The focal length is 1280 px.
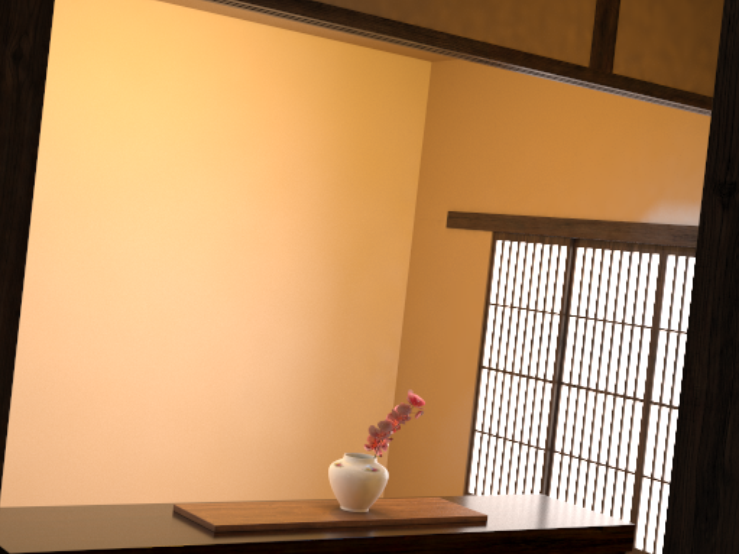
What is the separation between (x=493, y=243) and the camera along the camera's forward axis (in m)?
7.63

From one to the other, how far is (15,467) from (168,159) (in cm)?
189

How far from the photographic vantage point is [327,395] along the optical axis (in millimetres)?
8017

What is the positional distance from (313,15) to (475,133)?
4.28 meters

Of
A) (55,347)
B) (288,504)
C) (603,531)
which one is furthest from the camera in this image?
(55,347)

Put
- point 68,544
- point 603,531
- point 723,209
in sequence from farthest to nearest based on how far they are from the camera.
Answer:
point 603,531 → point 68,544 → point 723,209

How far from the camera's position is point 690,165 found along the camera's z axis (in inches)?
252

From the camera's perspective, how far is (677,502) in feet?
4.26

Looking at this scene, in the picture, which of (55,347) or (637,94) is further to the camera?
(55,347)

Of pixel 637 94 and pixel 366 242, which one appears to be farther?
pixel 366 242

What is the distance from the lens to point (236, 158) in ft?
24.7

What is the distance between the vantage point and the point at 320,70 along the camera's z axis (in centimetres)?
780

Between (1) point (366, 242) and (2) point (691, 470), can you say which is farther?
(1) point (366, 242)

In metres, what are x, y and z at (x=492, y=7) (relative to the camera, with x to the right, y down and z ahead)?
(0.39, -0.84, 4.00)

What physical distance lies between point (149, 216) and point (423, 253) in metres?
1.85

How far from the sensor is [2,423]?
3221 millimetres

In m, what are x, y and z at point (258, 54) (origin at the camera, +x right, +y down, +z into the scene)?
(-0.66, -1.31, 7.55)

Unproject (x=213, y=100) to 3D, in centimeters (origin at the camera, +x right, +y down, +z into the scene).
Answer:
(-90, -102, 741)

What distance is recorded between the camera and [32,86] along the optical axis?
320 centimetres

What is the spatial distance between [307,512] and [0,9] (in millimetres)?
1725

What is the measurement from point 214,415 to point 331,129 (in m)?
1.88

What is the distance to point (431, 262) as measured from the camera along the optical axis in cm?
809

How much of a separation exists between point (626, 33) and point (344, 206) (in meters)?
3.80
